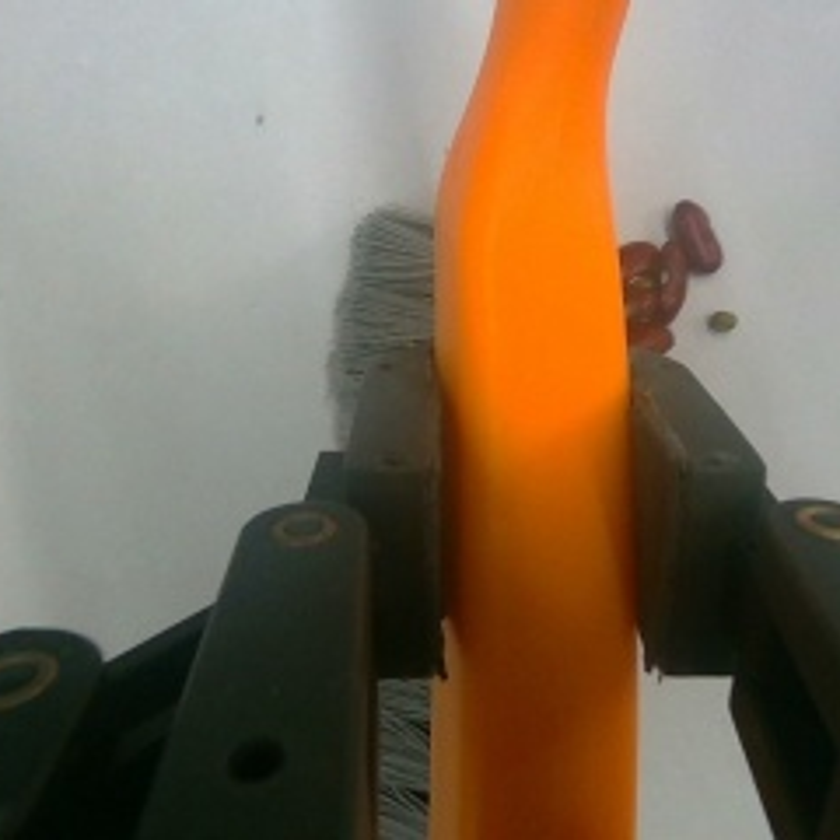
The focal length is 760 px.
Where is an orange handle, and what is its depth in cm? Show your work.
Location: (533, 698)
Edge pixels: (449, 420), (624, 420)
Size in the image = 624 - 449 = 175 px
Physical size ≈ 2.0 cm
Depth = focal length × physical size / size in the image = 760 × 2.0 / 175 = 8.7 cm
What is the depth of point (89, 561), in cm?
14.6
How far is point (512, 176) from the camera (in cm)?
7.9
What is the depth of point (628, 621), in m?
0.086
